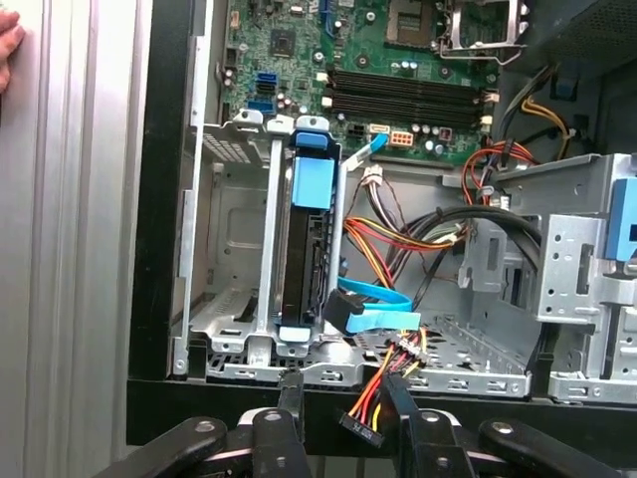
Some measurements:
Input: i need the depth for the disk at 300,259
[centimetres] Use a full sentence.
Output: The disk at 300,259 lies at roughly 21.9 cm from the camera.
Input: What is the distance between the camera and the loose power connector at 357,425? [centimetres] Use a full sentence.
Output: The loose power connector at 357,425 appears at a camera distance of 19.0 cm.
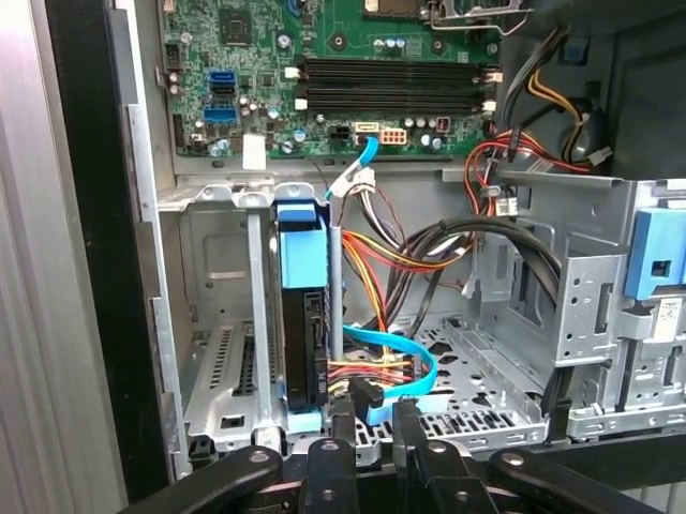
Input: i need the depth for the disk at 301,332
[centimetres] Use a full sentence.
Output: The disk at 301,332 lies at roughly 20.8 cm from the camera.
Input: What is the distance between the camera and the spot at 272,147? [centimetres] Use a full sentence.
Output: The spot at 272,147 appears at a camera distance of 31.4 cm.
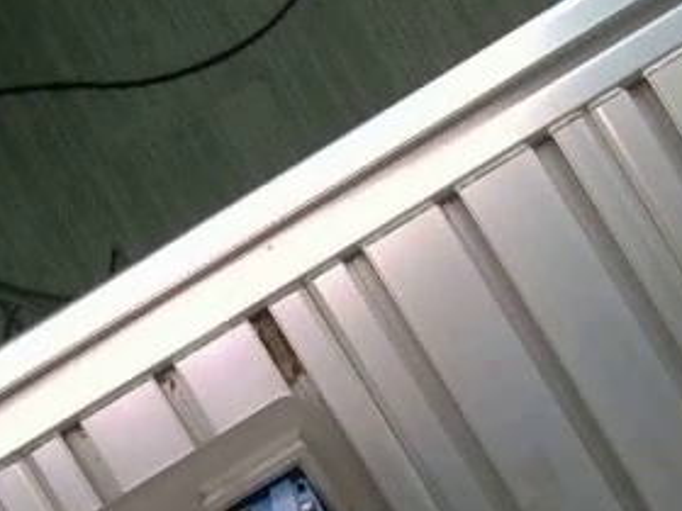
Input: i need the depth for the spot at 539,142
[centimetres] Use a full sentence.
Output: The spot at 539,142 lies at roughly 36.4 cm from the camera.
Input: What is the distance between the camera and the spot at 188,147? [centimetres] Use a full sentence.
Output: The spot at 188,147 appears at a camera distance of 117.1 cm.
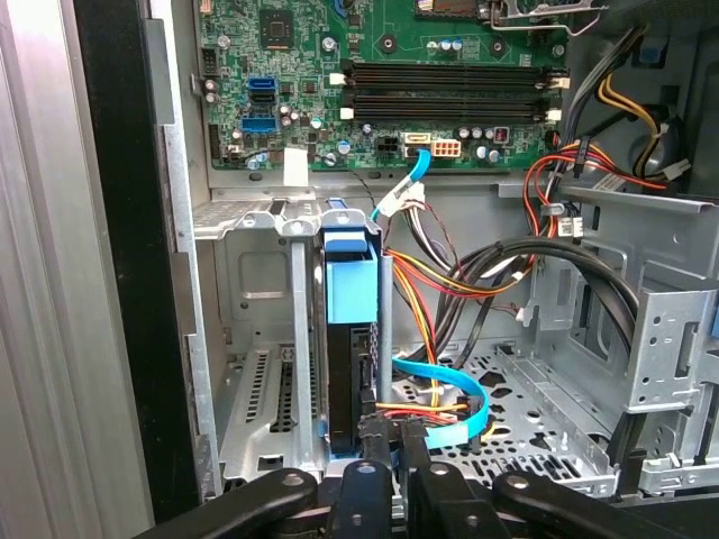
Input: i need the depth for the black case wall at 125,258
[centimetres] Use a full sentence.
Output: The black case wall at 125,258 lies at roughly 15.4 cm from the camera.
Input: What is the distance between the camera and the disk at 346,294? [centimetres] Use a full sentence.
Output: The disk at 346,294 appears at a camera distance of 18.5 cm.
